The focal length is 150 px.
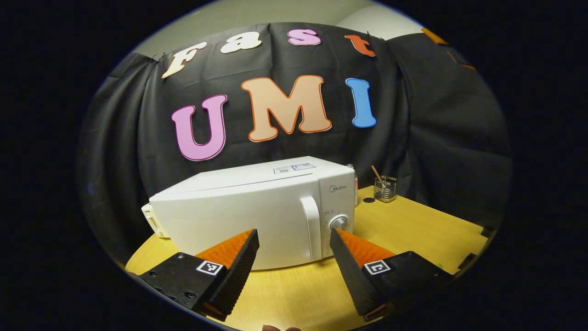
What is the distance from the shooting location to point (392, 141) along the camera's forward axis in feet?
2.192

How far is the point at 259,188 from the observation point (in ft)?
0.716

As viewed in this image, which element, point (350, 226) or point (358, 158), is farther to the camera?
point (358, 158)

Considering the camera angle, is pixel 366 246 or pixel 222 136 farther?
pixel 222 136

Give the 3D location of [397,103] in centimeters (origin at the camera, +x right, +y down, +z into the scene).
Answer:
(61.5, -44.0, 62.5)

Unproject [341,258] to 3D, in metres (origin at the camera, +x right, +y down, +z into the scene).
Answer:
(0.041, 0.087, 0.098)

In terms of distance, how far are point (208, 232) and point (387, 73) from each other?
1.152 meters

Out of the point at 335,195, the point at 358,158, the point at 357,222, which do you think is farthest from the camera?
the point at 358,158

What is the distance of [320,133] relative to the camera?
1.943 ft

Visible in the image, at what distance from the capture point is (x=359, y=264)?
73mm

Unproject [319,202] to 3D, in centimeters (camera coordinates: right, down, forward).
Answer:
(4.4, 6.6, 23.9)

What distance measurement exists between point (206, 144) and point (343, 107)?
626 mm

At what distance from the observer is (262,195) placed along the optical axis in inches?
8.59

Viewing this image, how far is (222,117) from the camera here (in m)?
0.519

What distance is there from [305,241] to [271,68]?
0.734 meters

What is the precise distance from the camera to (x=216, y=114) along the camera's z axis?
0.513 m

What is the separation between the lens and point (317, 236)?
22.2 centimetres

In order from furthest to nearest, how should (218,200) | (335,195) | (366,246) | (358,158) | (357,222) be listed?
(358,158) > (357,222) > (335,195) > (218,200) > (366,246)

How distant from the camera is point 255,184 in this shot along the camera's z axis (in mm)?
227

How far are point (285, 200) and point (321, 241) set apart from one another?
0.124 meters

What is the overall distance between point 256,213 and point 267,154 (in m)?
0.386

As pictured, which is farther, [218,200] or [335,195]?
[335,195]

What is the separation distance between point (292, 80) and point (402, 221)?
2.452 feet
